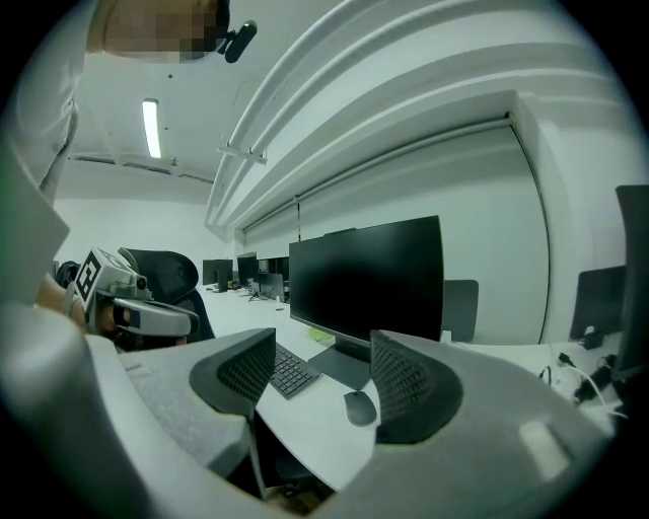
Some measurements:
Query: I want to know how far the surface at <421, 276> is from the camera. A rough figure will do.
Result: approx. 283 millimeters
Query: Distance from the surface at <233, 221> to the surface at <383, 136>? A rough figure will do.
Result: approx. 2834 millimeters
Query: what's the real distance the surface at <267, 237> to the surface at <206, 290>
A rough figure will do.
Result: approx. 1261 millimeters
Query: closer one? the surface at <233, 221> / the surface at <383, 136>
Result: the surface at <383, 136>
Query: How far from the surface at <186, 277> is the surface at <421, 276>? A rough figure will do.
Result: approx. 707 millimeters
Query: Find the depth of the surface at <267, 237>. A rough figure will do.
Result: approx. 2054 millimeters
Query: Please report the distance between the lens and the surface at <391, 212>. A rough figure will do.
Result: approx. 833 millimeters
Query: Can you see whether the surface at <206, 290> or the surface at <186, 277> is farther from the camera?
Result: the surface at <206, 290>
